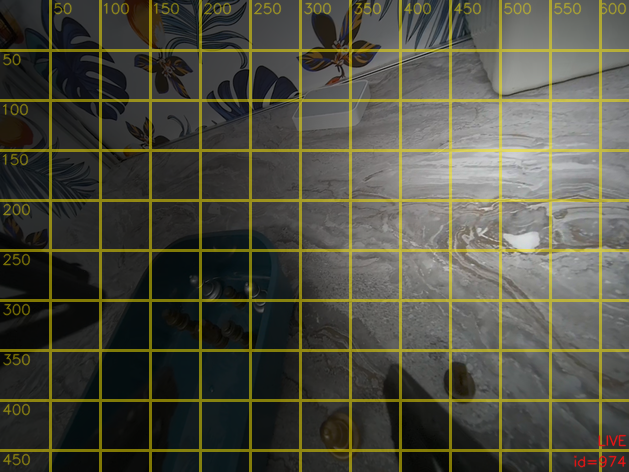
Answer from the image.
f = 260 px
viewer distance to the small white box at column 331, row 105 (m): 0.392
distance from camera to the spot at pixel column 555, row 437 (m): 0.167
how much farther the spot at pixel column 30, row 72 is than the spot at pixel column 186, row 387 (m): 0.301
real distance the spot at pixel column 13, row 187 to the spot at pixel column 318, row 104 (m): 0.720
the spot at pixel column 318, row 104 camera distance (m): 0.409
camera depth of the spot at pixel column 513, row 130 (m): 0.291
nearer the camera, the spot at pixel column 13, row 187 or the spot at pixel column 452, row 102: spot at pixel column 452, row 102
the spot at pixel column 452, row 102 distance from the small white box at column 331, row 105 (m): 0.153
